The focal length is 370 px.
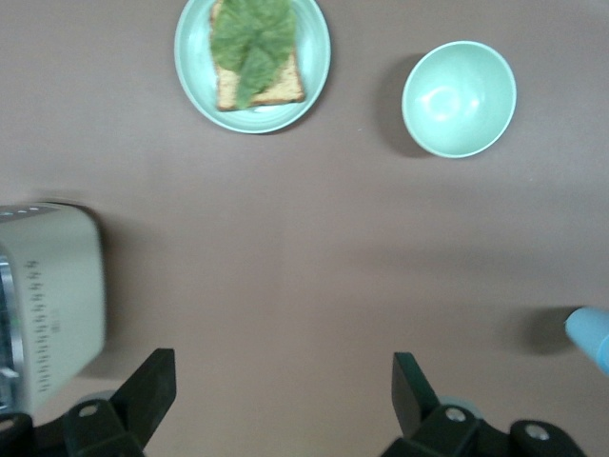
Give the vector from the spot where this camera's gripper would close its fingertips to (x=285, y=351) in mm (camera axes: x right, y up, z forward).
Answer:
(-24, -126, 418)

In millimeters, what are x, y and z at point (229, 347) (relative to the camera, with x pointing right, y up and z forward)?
(-124, -182, 585)

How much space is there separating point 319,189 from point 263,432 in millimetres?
418

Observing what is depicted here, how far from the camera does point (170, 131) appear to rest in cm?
51.7

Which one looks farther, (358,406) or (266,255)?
(358,406)

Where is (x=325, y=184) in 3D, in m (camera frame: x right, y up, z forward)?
(0.026, 0.069, 0.524)

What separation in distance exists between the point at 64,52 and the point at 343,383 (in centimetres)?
63.0

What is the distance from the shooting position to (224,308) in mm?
572

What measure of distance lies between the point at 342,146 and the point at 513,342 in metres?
0.397

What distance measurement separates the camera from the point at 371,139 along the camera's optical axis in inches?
20.00

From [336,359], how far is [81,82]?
21.62 inches

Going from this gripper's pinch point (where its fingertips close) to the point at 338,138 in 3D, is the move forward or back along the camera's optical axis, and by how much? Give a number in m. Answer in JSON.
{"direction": "forward", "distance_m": 0.345}

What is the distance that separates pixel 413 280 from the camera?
54.9 centimetres

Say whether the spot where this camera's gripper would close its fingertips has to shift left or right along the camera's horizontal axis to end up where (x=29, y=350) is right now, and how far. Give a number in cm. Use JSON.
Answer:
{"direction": "left", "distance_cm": 30.5}

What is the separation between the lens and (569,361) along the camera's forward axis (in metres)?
0.566

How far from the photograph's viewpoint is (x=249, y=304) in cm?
56.8

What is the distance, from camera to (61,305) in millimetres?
460

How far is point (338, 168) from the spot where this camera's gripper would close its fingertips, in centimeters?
38.9

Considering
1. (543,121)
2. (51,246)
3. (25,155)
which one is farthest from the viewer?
(25,155)

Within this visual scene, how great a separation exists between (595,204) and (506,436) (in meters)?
0.549

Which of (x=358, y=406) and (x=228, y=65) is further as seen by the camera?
(x=358, y=406)

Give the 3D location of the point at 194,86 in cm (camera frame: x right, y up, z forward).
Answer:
(-14.9, 19.3, 48.4)

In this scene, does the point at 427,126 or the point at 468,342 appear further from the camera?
the point at 468,342

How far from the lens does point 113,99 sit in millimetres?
510

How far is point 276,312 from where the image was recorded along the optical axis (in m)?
0.569

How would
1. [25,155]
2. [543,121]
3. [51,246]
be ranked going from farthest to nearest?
[25,155] → [543,121] → [51,246]

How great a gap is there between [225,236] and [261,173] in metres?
0.108
